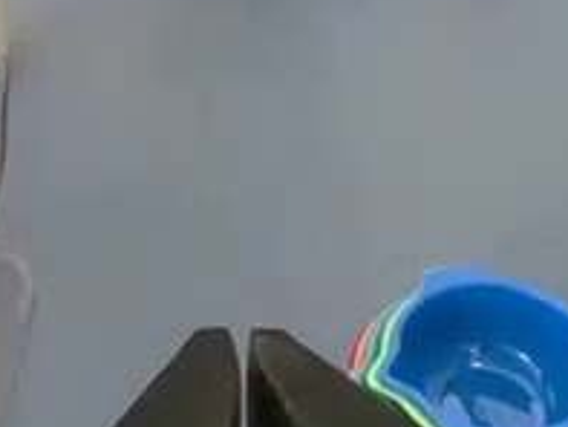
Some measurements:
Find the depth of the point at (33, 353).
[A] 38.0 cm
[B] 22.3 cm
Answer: A
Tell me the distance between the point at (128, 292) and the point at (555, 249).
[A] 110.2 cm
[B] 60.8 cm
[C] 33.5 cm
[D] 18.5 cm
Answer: D
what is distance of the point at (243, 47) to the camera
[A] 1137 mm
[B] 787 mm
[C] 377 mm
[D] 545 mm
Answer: D
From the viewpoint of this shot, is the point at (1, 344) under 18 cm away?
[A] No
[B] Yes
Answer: A
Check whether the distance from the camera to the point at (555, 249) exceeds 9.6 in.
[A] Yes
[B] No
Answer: A
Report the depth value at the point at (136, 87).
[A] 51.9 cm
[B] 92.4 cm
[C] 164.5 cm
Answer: A
